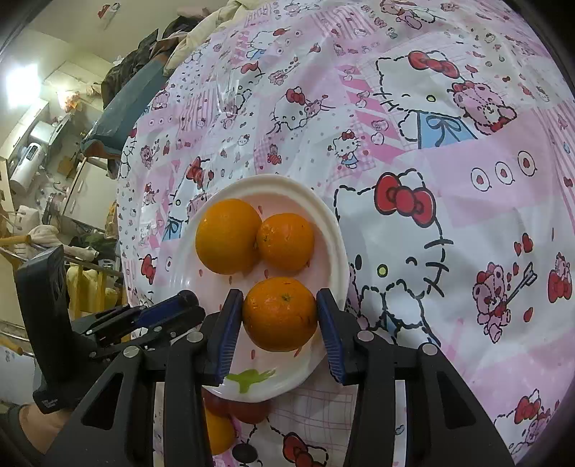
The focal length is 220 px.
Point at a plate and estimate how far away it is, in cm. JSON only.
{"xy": [260, 375], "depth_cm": 14.7}
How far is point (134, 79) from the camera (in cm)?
42.2
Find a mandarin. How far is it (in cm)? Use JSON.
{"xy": [226, 232], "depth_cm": 16.6}
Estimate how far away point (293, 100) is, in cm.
20.7
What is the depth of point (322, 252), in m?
0.155
